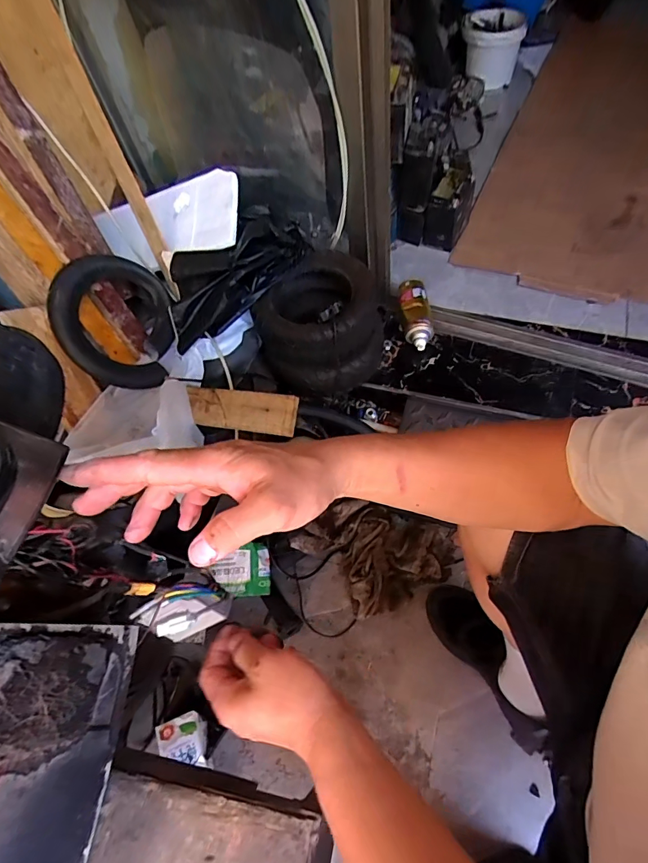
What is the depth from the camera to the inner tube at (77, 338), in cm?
79.3
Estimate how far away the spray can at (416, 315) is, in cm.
98.0
